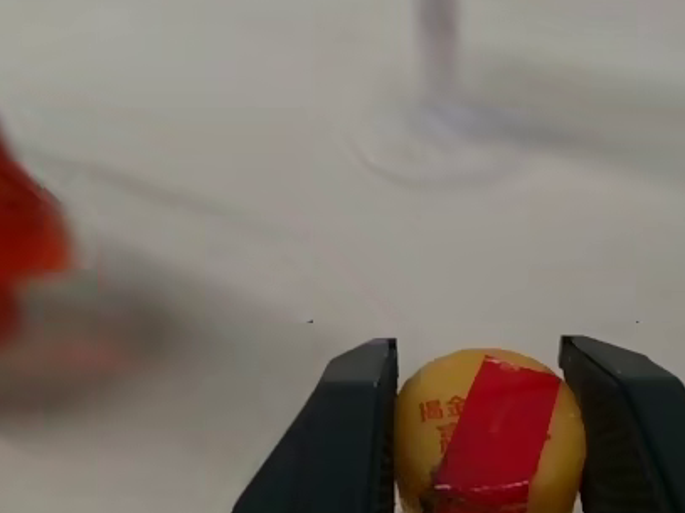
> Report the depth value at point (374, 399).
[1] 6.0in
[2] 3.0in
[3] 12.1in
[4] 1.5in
2
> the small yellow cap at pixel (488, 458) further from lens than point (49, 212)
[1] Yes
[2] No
2
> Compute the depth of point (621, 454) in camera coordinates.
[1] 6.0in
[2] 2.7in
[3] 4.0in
2
